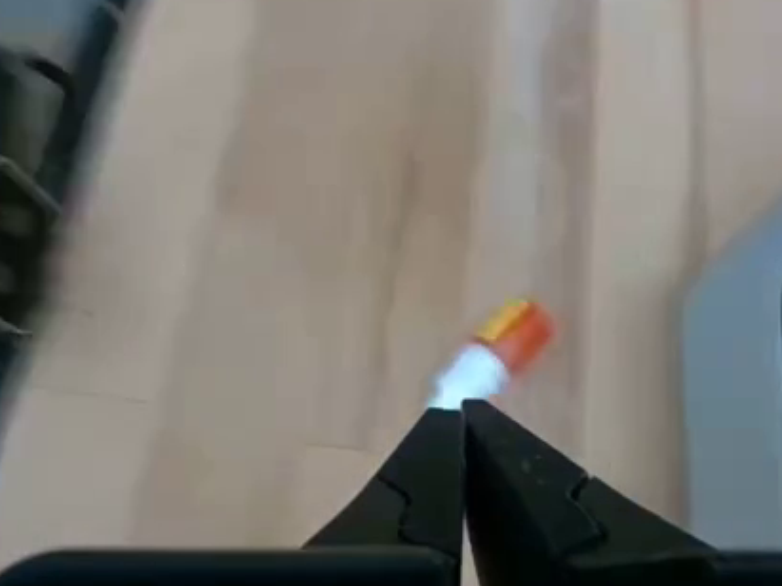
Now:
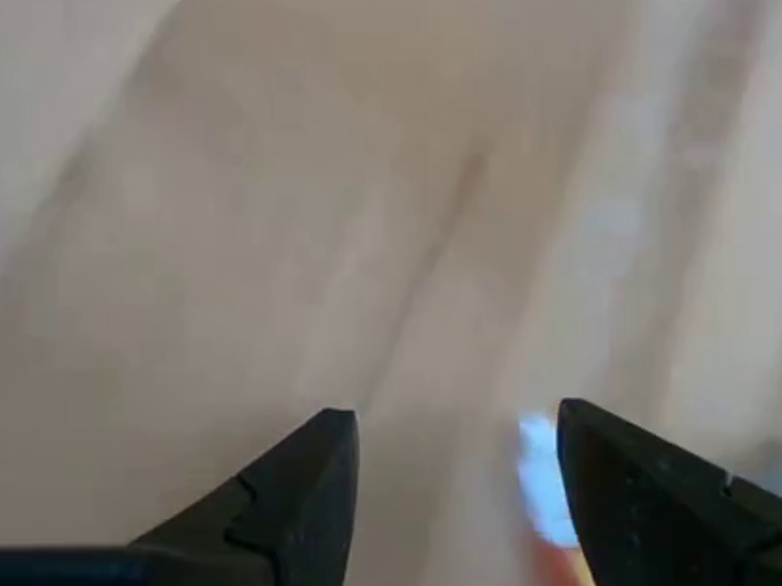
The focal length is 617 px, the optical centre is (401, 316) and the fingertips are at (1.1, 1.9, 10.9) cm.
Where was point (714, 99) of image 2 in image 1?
[570, 67]
